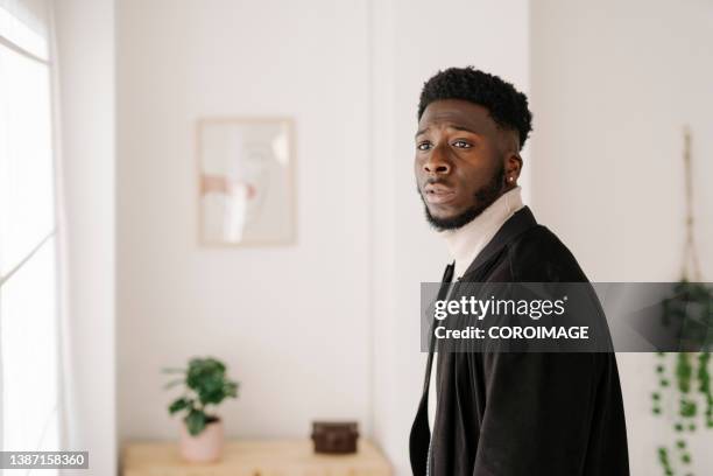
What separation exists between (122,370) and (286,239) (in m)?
0.81

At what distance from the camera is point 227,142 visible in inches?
127

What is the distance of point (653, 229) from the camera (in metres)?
3.15

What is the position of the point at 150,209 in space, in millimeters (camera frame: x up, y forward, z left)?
(111, 3213, 799)

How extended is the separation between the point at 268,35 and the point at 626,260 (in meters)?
1.63

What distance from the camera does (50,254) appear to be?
2.53 metres

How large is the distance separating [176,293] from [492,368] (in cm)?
210

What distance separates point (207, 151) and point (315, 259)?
60 cm

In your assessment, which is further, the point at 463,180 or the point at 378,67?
the point at 378,67

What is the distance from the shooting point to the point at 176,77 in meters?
3.22

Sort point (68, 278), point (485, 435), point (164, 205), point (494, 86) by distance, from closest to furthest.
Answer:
point (485, 435) → point (494, 86) → point (68, 278) → point (164, 205)

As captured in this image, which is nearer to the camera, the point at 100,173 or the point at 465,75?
the point at 465,75

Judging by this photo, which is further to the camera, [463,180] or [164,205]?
[164,205]

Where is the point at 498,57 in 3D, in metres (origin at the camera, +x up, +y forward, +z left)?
(0.61, 2.82, -0.48)

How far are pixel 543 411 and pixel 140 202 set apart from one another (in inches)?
89.3

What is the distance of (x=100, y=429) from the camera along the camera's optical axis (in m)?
2.82

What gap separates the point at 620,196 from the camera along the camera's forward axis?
313cm

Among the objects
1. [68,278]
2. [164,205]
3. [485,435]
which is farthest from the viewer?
[164,205]

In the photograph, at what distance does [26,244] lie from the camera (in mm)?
2207

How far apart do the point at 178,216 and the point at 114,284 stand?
48cm

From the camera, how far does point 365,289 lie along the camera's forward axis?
329 cm

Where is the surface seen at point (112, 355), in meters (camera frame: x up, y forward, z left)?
(-0.40, 2.83, 0.84)

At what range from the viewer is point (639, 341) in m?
3.12
